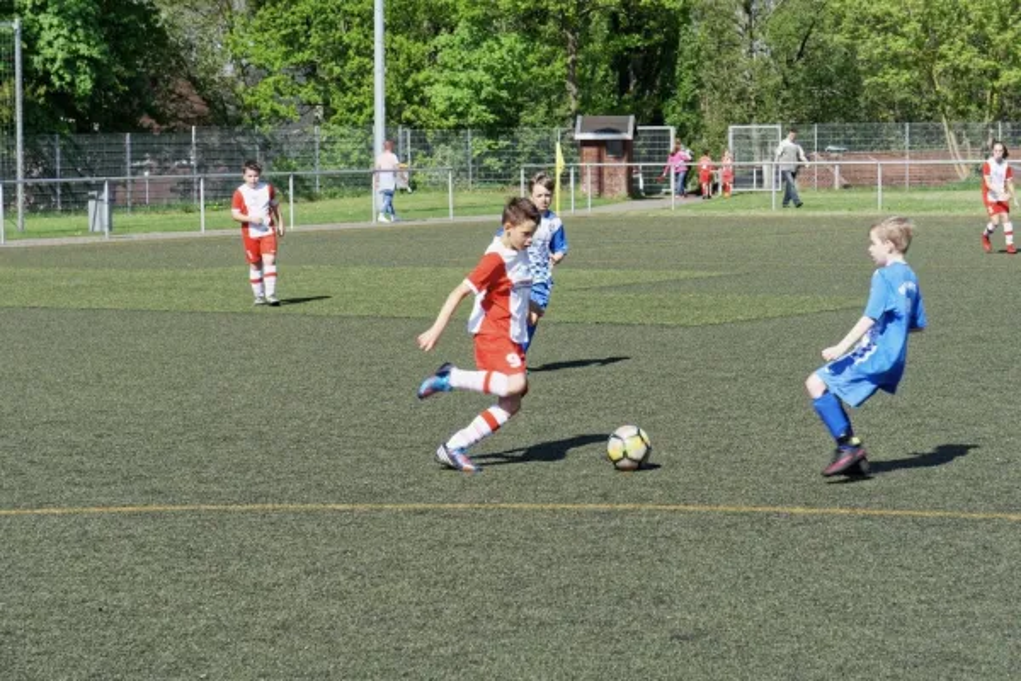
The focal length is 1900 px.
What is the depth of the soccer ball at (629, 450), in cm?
1032.0
